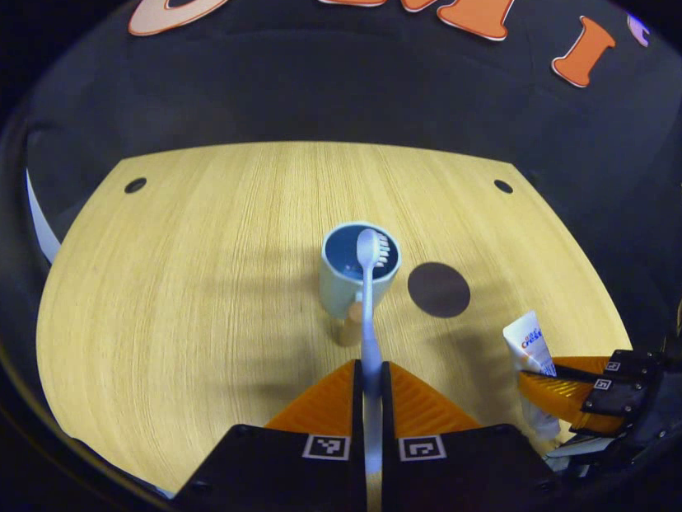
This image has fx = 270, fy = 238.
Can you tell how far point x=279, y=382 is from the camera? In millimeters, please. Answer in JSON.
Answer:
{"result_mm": 259}
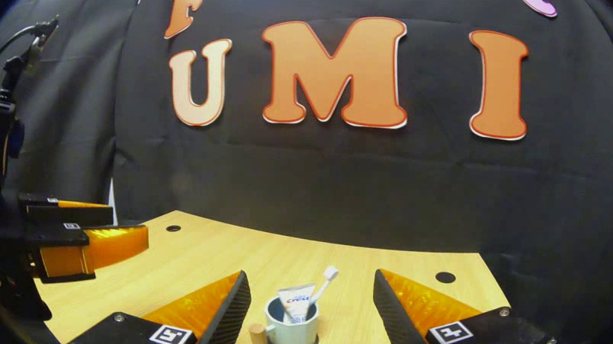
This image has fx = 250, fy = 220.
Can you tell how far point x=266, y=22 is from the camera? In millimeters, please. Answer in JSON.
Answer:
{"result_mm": 565}
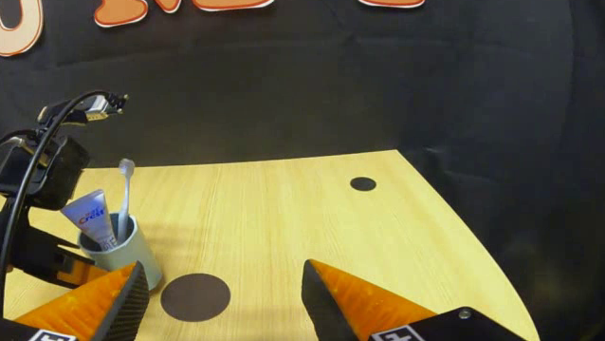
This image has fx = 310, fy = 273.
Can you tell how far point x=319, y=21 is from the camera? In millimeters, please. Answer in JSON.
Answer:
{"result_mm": 514}
